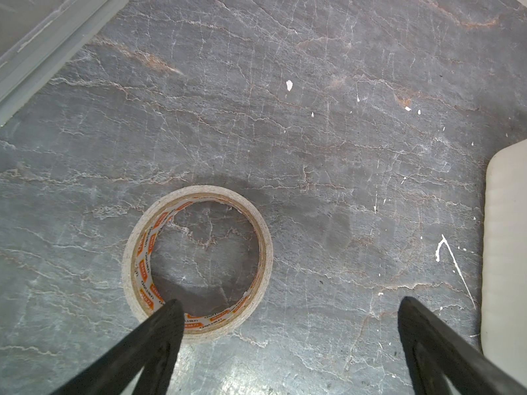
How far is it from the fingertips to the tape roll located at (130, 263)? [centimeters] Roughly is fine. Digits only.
11
